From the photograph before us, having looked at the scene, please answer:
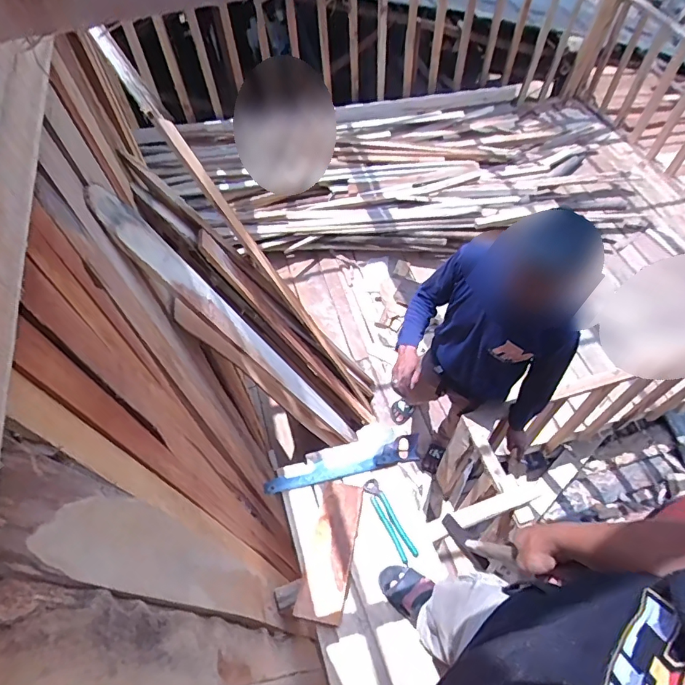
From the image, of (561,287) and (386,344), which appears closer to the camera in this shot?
(561,287)

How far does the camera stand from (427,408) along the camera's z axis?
2.333m

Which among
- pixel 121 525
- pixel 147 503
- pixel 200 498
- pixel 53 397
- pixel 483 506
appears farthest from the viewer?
pixel 483 506

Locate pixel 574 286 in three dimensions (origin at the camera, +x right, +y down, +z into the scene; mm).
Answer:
(594, -144, 1197)

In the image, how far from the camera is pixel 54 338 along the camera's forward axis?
0.510 metres

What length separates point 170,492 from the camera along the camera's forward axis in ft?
2.440

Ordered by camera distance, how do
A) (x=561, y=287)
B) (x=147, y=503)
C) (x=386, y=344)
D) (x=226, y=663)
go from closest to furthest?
1. (x=147, y=503)
2. (x=226, y=663)
3. (x=561, y=287)
4. (x=386, y=344)

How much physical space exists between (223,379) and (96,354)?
969mm

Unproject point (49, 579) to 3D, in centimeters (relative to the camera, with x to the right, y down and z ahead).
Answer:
(-24.5, 19.8, 39.1)

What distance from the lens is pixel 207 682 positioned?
0.649m

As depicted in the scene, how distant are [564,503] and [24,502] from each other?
8.575ft

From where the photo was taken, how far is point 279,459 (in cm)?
232.9

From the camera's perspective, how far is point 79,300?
0.604m

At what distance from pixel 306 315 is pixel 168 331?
2.409ft

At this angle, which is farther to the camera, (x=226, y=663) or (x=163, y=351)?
(x=163, y=351)

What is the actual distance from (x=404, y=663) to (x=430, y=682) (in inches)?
2.77

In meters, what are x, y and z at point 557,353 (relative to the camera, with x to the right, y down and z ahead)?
(0.659, 0.035, 1.434)

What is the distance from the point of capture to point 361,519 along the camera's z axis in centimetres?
139.5

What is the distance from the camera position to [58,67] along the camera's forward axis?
2.637 ft

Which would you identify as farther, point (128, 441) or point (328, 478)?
point (328, 478)

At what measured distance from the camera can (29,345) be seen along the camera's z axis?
0.465 metres

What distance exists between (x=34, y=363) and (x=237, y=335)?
73.3 centimetres

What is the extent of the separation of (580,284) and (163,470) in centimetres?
105.1
